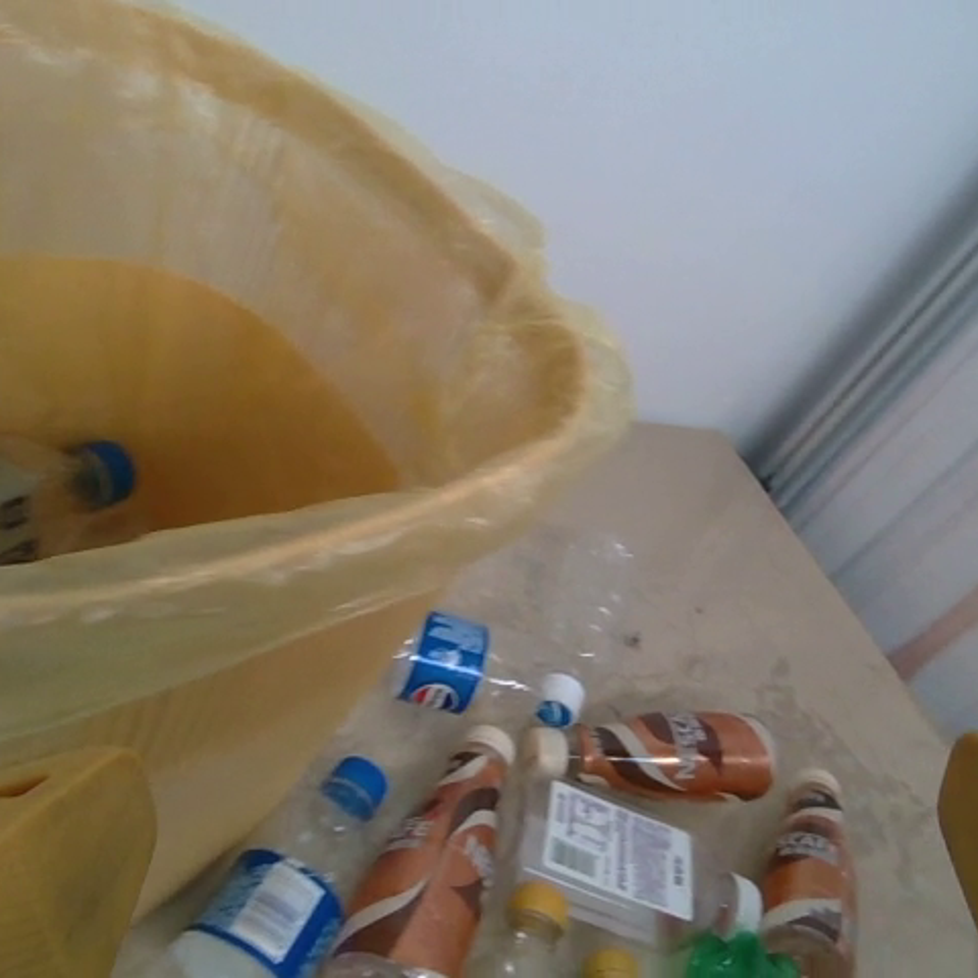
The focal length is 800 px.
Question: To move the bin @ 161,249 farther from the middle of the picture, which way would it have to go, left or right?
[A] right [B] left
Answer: [B] left

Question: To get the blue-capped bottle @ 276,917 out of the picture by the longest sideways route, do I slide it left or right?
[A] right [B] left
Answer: [A] right

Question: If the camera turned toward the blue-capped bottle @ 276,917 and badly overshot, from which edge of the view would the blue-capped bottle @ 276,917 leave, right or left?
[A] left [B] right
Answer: [B] right

